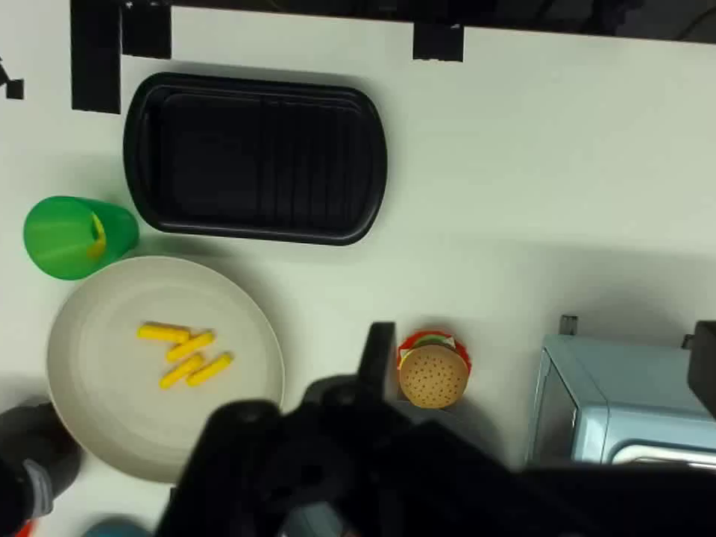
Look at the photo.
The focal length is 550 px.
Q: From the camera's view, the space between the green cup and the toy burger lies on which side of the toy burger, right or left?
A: Left
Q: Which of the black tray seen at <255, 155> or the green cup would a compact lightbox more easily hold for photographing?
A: The green cup
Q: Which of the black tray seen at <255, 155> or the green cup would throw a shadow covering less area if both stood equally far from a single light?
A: The green cup
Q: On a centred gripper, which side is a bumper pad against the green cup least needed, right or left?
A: Right
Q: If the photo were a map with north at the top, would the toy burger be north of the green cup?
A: No
